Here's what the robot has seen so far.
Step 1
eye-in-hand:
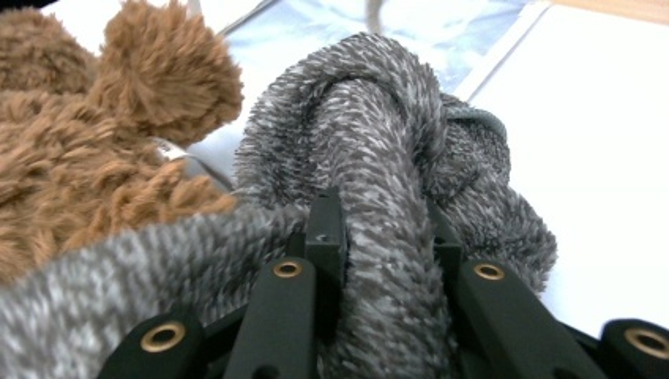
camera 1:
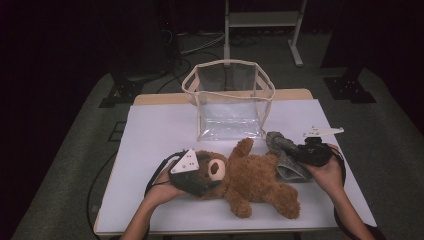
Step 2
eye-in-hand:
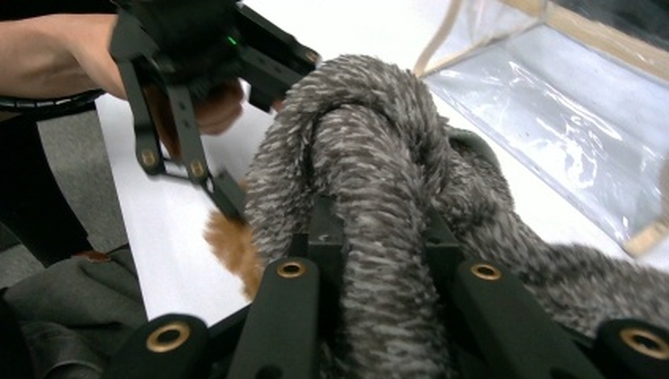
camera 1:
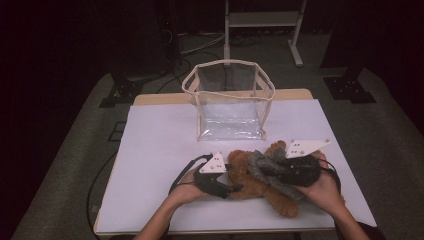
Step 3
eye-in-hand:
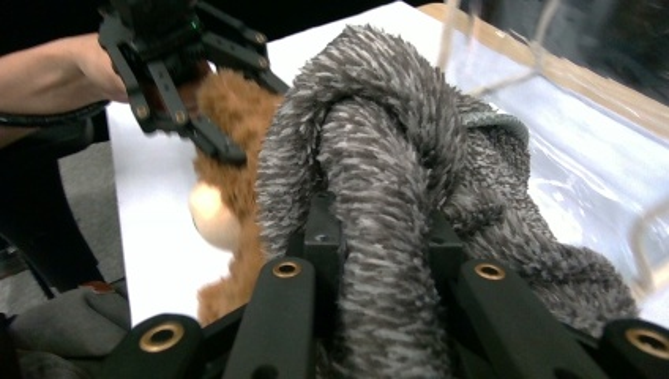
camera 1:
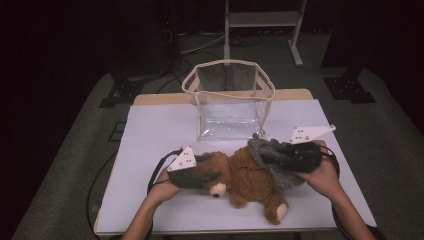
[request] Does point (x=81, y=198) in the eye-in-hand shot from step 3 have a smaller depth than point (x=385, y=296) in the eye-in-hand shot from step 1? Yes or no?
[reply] No.
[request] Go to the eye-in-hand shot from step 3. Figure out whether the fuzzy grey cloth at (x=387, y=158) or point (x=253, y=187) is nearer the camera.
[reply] fuzzy grey cloth at (x=387, y=158)
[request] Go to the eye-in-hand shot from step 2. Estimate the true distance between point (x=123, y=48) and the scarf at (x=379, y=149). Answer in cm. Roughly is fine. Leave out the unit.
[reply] 14
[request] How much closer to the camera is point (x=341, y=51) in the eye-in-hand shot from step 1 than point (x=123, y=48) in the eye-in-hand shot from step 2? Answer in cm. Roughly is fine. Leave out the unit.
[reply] 6
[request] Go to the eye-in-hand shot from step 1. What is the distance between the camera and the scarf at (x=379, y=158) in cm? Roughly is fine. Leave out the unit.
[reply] 9
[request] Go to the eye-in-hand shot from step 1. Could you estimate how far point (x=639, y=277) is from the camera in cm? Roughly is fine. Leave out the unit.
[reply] 15
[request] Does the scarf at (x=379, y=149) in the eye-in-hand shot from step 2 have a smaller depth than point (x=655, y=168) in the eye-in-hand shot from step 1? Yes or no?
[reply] Yes.
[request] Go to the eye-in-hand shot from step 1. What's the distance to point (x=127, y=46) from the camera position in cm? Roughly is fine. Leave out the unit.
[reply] 16
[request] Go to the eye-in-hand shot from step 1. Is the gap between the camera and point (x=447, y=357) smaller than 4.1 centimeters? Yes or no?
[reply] No.
